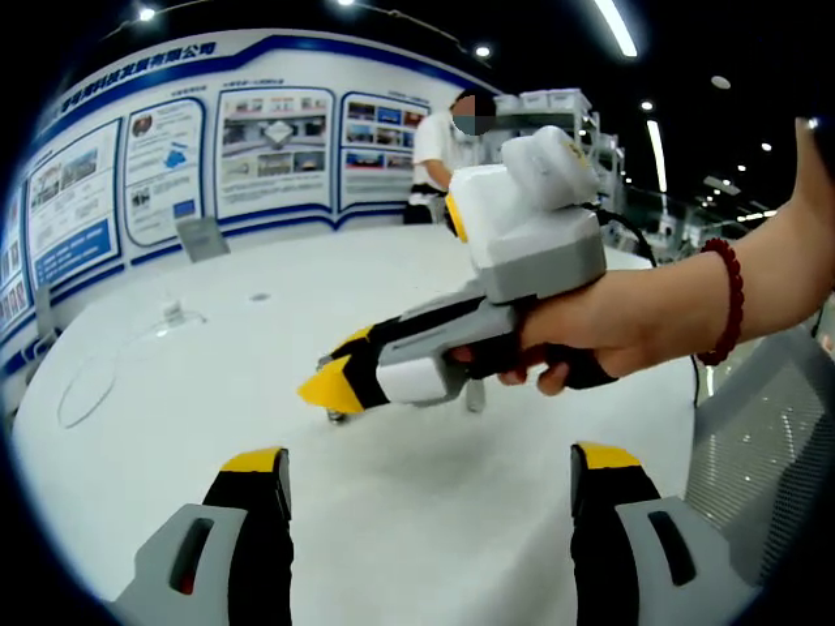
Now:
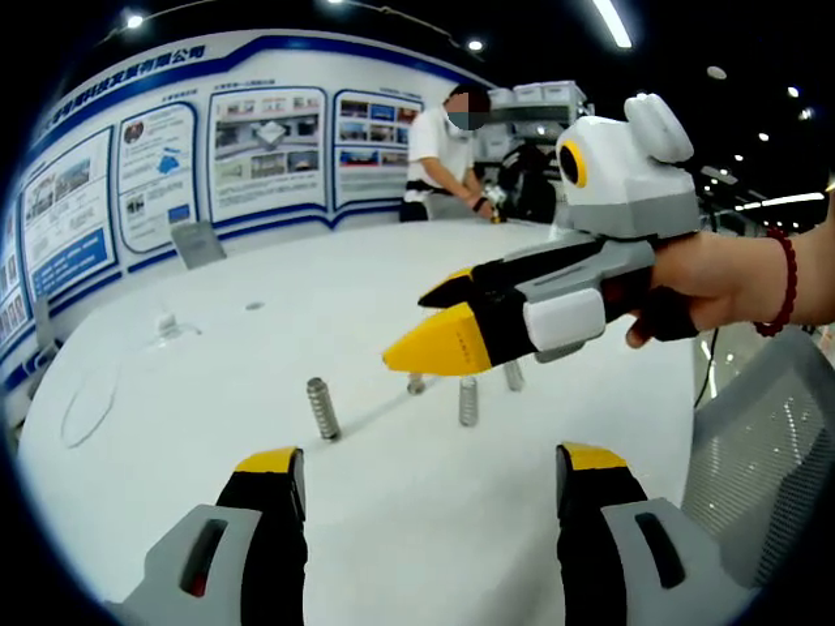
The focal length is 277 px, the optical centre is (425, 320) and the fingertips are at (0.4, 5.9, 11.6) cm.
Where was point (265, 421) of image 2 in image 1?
[263, 409]
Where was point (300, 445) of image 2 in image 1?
[288, 441]
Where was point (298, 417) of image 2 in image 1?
[296, 405]
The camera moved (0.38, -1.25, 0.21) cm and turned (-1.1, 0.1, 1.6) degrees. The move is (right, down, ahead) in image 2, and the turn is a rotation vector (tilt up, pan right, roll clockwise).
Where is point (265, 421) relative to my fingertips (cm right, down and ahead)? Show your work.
Match in image 1: (263, 409)
Lens distortion: too large to triangulate
Depth ~ 20.7 cm
Right of the camera ~ -14.4 cm
Down from the camera ~ 9.2 cm
Offset = (right, down, depth) - fingertips = (-14.4, 9.2, 20.7) - (0.4, 5.9, 11.6) = (-14.8, 3.3, 9.1) cm
If I closed now, would that point be between the fingertips? no
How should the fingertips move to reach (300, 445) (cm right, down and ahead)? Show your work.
Match in image 1: (288, 441)
Lens distortion: too large to triangulate
Depth ~ 18.9 cm
Right of the camera ~ -10.0 cm
Down from the camera ~ 10.0 cm
Offset = (right, down, depth) - fingertips = (-10.0, 10.0, 18.9) - (0.4, 5.9, 11.6) = (-10.4, 4.1, 7.3) cm
If I closed now, would that point be between the fingertips? no
